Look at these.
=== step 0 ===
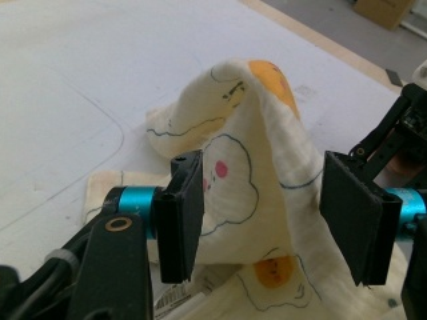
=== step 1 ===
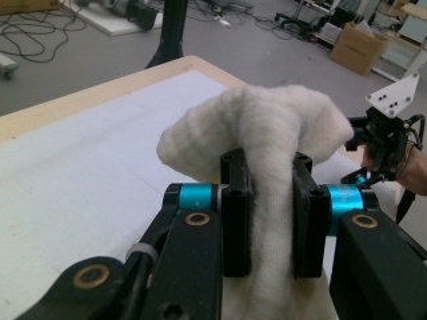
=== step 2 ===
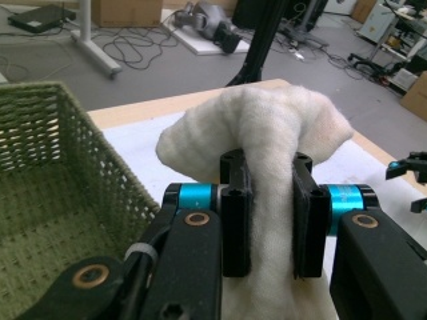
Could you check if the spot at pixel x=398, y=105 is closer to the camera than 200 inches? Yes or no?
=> Yes.
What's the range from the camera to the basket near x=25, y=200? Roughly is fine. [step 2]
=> 13 inches.
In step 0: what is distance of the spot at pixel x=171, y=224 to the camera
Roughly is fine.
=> 3 inches.
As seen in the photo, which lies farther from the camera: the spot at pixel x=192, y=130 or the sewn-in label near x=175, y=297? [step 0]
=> The spot at pixel x=192, y=130.
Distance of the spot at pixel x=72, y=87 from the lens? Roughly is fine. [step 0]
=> 10 inches.
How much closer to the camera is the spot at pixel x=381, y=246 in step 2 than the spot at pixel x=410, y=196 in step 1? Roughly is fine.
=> 17 inches.
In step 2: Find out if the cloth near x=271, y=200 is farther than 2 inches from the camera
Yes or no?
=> Yes.
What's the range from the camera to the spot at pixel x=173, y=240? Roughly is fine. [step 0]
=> 3 inches.
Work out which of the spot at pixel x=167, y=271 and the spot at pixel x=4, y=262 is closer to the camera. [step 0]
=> The spot at pixel x=167, y=271.
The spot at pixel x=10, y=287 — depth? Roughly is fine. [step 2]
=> 11 inches.
